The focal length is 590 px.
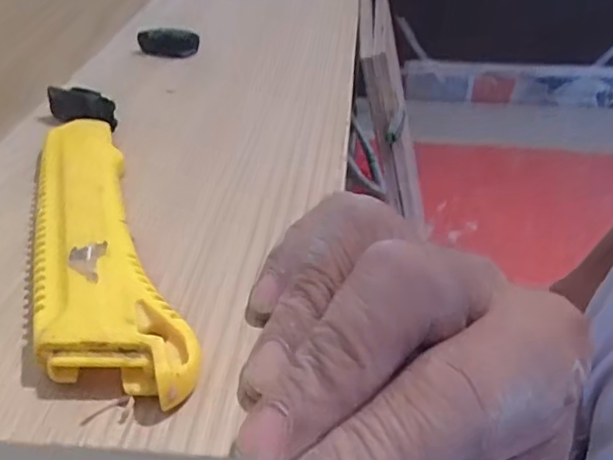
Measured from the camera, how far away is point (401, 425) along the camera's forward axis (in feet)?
0.367

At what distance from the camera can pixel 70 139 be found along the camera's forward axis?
0.212 m

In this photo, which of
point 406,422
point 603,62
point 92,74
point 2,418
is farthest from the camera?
point 603,62

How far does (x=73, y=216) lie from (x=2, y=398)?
0.059 m

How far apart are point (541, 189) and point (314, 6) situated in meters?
1.424

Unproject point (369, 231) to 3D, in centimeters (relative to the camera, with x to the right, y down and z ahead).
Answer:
(1.5, 0.0, 14.0)

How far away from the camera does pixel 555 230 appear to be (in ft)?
5.184

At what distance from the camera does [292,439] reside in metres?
0.116

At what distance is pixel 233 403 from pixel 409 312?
47mm

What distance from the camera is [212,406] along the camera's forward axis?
0.135 meters

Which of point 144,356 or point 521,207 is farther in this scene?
point 521,207

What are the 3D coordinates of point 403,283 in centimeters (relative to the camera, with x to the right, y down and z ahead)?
(2.0, 1.1, 11.8)

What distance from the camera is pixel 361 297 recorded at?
12.0 centimetres

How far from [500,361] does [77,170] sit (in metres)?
0.145

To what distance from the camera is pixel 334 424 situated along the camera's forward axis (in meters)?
0.117

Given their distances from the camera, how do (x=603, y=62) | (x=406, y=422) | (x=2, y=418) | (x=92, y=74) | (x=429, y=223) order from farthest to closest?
(x=603, y=62)
(x=429, y=223)
(x=92, y=74)
(x=2, y=418)
(x=406, y=422)

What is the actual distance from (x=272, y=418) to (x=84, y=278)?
0.065m

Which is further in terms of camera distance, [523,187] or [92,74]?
[523,187]

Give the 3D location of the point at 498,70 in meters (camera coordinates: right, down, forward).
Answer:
(0.636, -0.527, 1.938)

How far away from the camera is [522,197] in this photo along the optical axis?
65.83 inches

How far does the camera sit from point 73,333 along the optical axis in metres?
0.136

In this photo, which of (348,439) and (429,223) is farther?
(429,223)

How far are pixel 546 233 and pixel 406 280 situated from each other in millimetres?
1583
